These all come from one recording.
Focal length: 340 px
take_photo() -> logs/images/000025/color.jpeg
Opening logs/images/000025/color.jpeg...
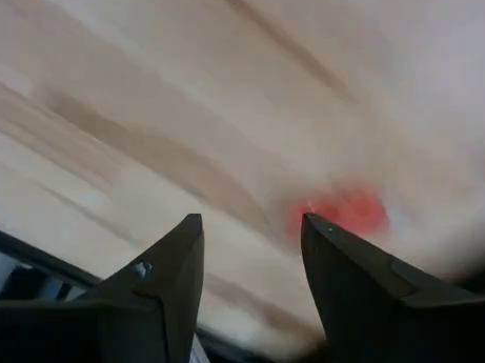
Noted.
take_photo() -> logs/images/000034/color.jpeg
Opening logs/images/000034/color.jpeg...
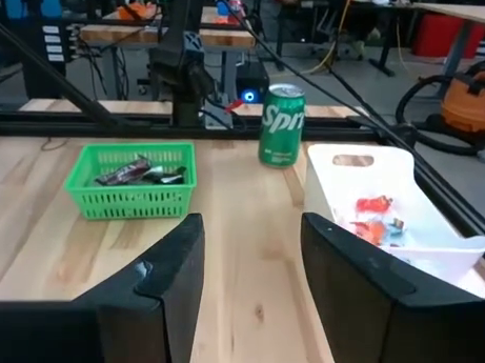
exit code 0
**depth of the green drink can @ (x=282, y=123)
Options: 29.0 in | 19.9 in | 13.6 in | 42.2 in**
19.9 in

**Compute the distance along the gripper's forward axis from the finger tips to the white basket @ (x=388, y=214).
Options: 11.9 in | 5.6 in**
11.9 in

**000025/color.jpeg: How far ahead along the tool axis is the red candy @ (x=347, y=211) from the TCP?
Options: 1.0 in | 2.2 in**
2.2 in

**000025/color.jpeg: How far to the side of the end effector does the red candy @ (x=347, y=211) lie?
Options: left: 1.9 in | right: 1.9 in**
right: 1.9 in

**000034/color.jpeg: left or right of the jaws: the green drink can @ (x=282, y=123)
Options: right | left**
right

